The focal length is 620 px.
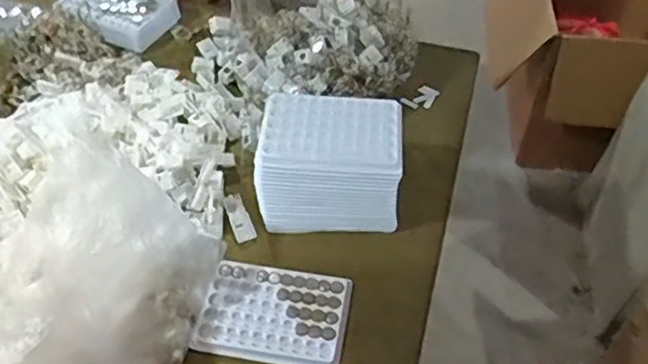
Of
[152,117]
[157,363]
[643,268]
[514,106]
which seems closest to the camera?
[157,363]

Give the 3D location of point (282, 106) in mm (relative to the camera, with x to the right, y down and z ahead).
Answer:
(-39, -72, 591)

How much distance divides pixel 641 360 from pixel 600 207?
1.999ft

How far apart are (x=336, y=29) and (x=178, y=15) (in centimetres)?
26.3

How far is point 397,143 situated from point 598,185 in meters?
1.268

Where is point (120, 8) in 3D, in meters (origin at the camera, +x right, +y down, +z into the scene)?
(-0.266, -0.225, 0.819)

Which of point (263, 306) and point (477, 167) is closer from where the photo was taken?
point (263, 306)

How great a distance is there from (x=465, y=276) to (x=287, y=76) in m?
0.999

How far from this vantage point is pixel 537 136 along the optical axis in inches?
64.92

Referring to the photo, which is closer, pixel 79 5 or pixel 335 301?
pixel 335 301

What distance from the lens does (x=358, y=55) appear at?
702 millimetres

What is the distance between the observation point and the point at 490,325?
4.745 feet

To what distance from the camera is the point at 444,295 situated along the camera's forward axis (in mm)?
1481

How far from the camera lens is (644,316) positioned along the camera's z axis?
110.7 centimetres

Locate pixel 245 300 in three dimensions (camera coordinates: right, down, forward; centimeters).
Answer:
(-7.1, 10.8, 55.5)

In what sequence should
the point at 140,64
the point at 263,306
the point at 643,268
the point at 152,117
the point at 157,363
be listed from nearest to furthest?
the point at 157,363
the point at 263,306
the point at 152,117
the point at 140,64
the point at 643,268

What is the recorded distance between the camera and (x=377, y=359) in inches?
21.65

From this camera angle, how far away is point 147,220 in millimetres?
519

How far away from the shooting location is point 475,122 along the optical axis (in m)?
1.747

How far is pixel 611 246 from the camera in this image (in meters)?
1.584

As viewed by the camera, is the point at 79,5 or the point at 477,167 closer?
the point at 79,5

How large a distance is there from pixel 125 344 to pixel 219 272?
119 mm

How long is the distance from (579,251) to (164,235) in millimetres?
1348
